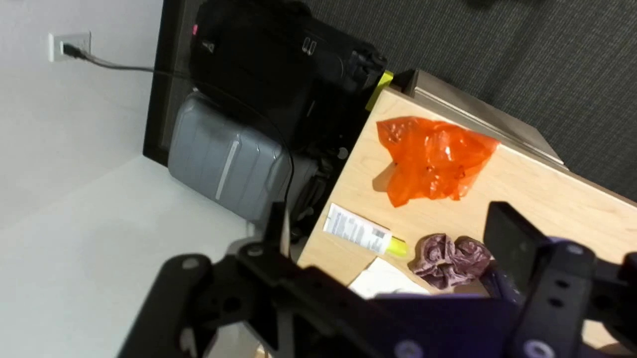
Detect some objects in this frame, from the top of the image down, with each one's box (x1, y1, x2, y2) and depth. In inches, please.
black suitcase: [190, 0, 386, 150], 43.4 in
white wall outlet: [48, 32, 91, 62], 38.7 in
black power cord: [63, 44, 295, 208], 37.4 in
gray suitcase: [168, 92, 318, 225], 52.2 in
orange plastic bag: [377, 116, 499, 207], 17.8 in
white paper: [323, 203, 392, 254], 22.0 in
purple scrunchie: [408, 234, 492, 289], 20.7 in
white paper: [349, 257, 429, 299], 22.8 in

